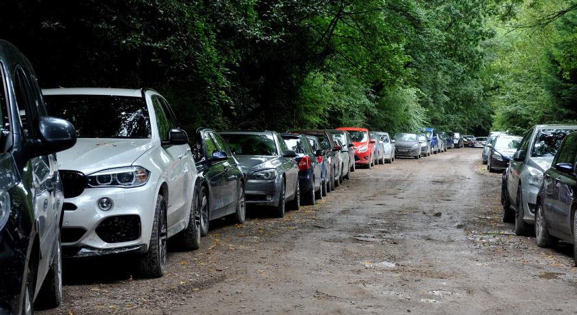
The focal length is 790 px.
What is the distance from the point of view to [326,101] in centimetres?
3306

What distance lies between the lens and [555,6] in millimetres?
32642

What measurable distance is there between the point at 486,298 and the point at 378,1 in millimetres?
21574

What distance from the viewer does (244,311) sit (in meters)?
6.36

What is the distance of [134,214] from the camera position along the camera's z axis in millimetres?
7344

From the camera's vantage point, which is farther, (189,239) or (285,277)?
(189,239)

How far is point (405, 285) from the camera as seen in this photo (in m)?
7.67

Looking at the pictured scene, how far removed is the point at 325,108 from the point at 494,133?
702 inches

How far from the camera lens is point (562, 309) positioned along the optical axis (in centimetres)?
671

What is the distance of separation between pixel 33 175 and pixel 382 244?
692cm

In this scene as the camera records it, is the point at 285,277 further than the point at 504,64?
No

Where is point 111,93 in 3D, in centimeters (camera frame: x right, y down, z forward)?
(-201, -73, 895)

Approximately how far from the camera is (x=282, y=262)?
9.13 m

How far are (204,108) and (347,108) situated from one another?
21899mm

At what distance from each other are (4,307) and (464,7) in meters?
34.2

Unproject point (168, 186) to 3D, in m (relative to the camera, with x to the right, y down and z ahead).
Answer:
(-1.26, 0.31, 8.26)

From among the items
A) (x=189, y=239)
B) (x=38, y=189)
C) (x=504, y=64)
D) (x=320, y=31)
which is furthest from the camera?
(x=504, y=64)

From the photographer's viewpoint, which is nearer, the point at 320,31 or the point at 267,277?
the point at 267,277

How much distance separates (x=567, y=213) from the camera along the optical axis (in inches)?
362

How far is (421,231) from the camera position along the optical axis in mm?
12563

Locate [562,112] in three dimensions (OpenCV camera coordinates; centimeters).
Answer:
(1018, -166, 2907)

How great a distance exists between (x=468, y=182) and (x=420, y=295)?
19357 millimetres

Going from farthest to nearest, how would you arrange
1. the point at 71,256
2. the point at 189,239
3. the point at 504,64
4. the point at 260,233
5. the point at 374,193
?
the point at 504,64, the point at 374,193, the point at 260,233, the point at 189,239, the point at 71,256
